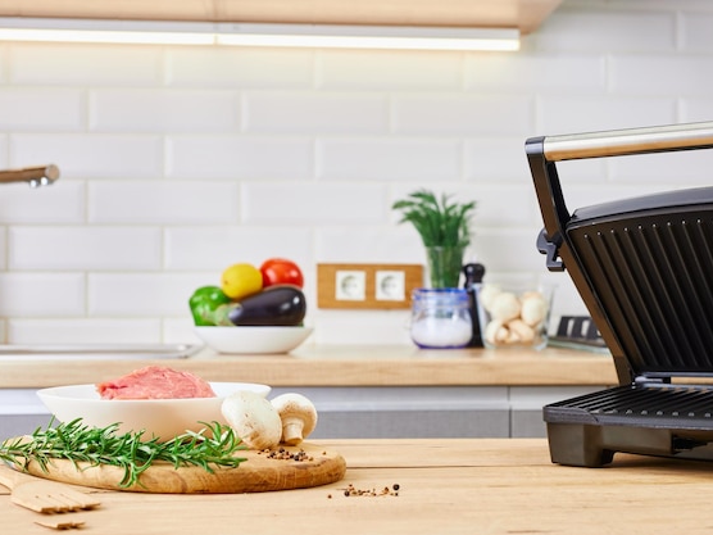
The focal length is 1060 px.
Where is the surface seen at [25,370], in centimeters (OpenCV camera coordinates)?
(-63, 19, 201)

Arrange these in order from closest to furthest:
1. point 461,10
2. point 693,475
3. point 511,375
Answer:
point 693,475, point 511,375, point 461,10

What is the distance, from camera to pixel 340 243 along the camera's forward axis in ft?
8.77

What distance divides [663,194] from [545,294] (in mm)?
1485

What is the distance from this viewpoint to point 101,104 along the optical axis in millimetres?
2636

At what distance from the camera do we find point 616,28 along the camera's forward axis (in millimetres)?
2747

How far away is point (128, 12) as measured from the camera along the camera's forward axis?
8.20ft

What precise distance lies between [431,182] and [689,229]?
1.68m

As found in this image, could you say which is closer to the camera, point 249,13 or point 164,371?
point 164,371

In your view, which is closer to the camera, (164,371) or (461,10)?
(164,371)

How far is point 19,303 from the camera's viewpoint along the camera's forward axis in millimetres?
2607

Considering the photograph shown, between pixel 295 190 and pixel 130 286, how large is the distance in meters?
0.47

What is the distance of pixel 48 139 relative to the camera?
2.62 metres

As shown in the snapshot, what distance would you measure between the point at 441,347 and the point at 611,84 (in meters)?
0.87

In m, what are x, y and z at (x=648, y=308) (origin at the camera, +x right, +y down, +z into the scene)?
(0.31, 0.04, 1.12)

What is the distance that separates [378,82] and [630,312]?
1.66m

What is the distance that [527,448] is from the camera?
3.82 feet

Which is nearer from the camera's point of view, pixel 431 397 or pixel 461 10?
pixel 431 397

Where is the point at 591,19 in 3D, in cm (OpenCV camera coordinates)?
(61, -64, 274)

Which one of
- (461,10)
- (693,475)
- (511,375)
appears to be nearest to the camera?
(693,475)

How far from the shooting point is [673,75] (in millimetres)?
2765

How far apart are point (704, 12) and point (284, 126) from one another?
114 centimetres

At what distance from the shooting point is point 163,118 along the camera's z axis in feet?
8.68
